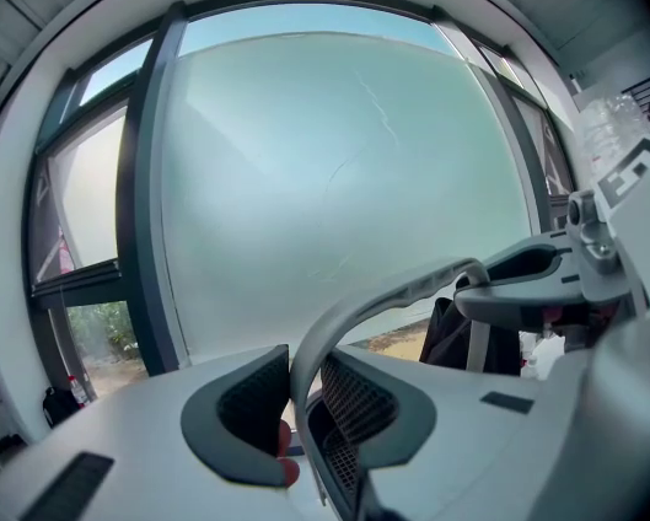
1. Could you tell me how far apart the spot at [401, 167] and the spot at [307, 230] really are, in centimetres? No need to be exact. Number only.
37
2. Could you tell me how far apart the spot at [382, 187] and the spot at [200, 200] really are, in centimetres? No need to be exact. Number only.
54
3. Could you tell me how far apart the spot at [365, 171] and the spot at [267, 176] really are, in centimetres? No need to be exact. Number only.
29
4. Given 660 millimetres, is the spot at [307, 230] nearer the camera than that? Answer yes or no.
yes
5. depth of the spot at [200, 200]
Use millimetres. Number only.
450
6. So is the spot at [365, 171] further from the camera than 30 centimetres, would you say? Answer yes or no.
yes
